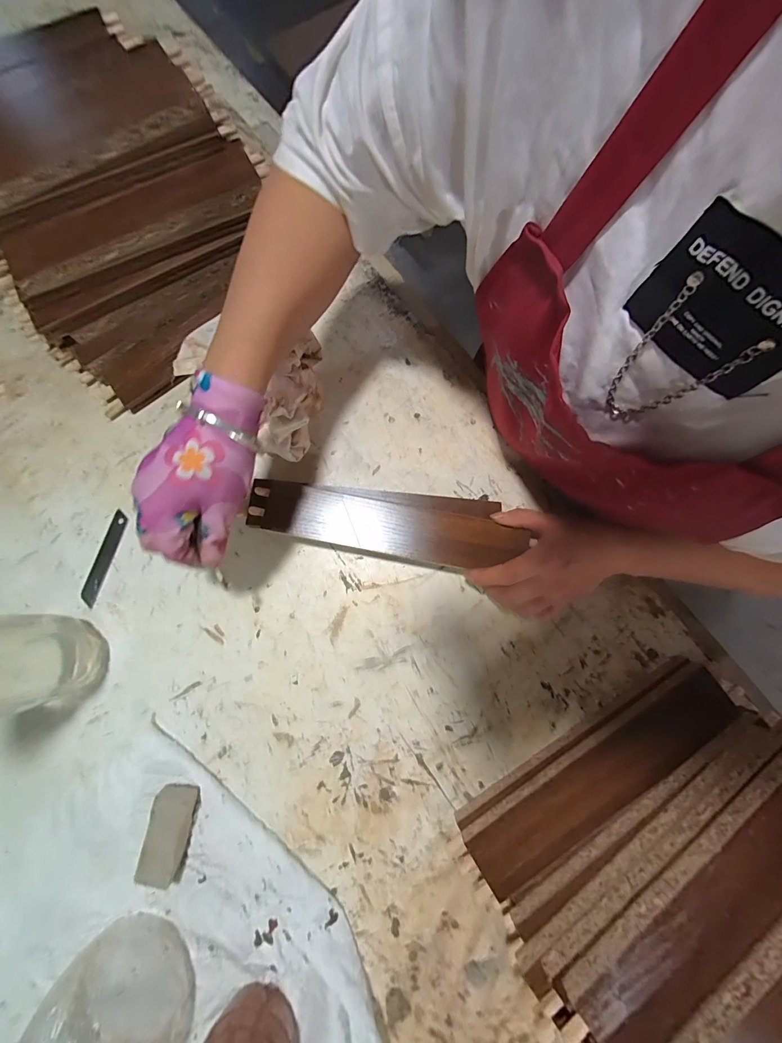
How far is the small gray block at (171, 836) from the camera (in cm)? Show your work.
Edge pixels: (181, 784), (154, 889)
Physical span ≈ 9.2 cm
Apparent span = √((181 − 154)² + (889 − 784)²) = 108 px
Focal length ≈ 370 px
Depth = focal length × physical span / apparent span = 370 × 9.2 / 108 = 31.5 cm
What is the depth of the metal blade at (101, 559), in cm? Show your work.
Edge pixels: (123, 512), (85, 604)
Physical span ≈ 10.4 cm
Apparent span = √((123 − 85)² + (604 − 512)²) = 100 px
Depth = focal length × physical span / apparent span = 370 × 10.4 / 100 = 38.5 cm
